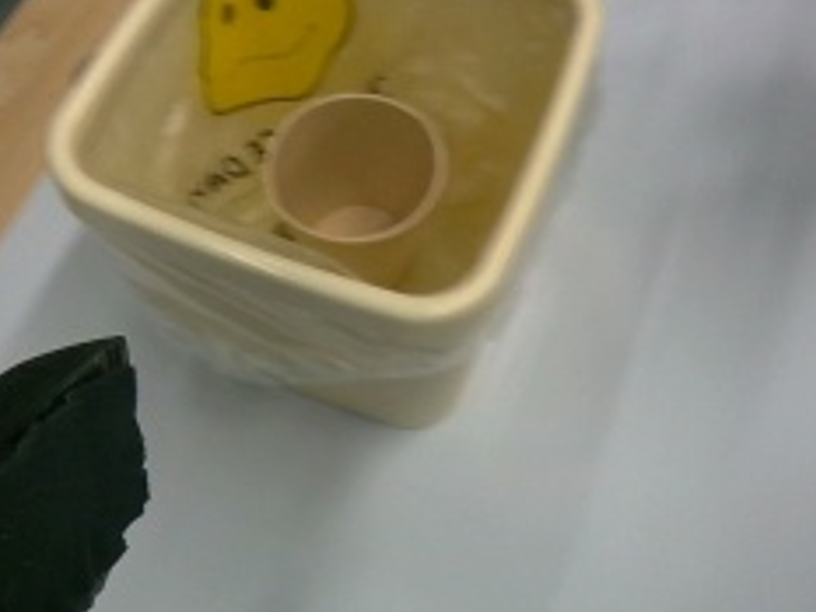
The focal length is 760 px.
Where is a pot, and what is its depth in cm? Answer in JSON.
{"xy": [386, 337], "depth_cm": 24.3}
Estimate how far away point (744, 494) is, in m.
0.357
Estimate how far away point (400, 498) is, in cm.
35.5
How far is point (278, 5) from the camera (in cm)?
31.8
